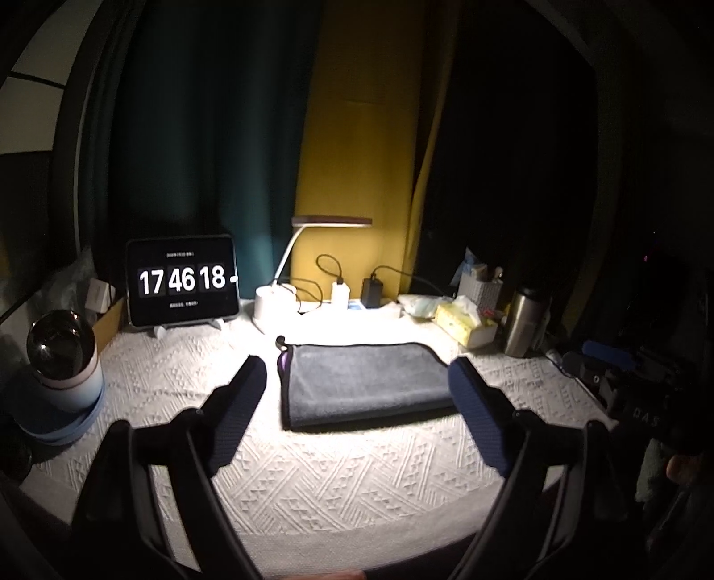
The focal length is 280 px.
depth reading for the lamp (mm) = 612
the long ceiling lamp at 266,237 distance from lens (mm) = not in this picture
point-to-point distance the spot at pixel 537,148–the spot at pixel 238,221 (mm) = 998
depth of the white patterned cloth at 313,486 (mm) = 254
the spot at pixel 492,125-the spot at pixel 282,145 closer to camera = spot at pixel 282,145
